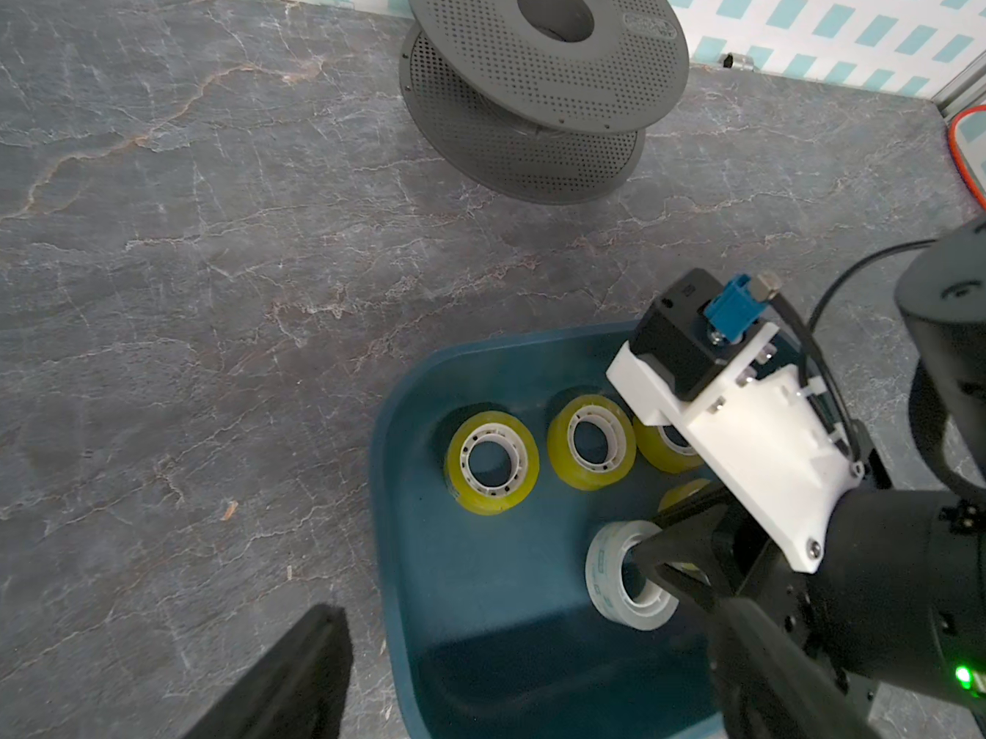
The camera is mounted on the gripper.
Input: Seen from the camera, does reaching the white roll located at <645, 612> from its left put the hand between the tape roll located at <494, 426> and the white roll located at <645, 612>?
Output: yes
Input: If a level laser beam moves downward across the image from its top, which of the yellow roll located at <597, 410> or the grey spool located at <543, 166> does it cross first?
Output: the grey spool
